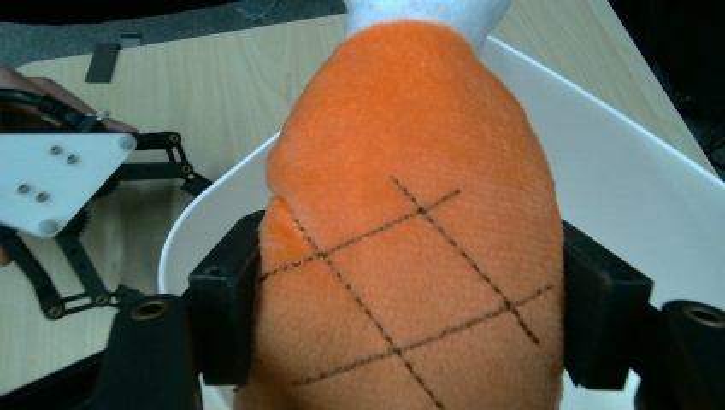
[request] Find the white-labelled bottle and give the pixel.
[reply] I don't see the white-labelled bottle anywhere in the frame.
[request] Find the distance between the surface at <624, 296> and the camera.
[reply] 65 mm.
